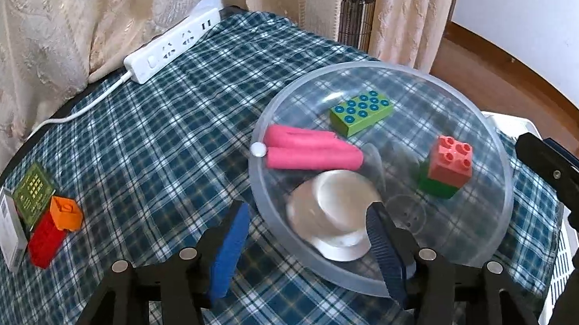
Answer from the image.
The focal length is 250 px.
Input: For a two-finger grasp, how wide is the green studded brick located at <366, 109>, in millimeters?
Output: It's about 33 mm across.
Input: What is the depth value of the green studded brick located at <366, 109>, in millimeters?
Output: Roughly 231 mm.
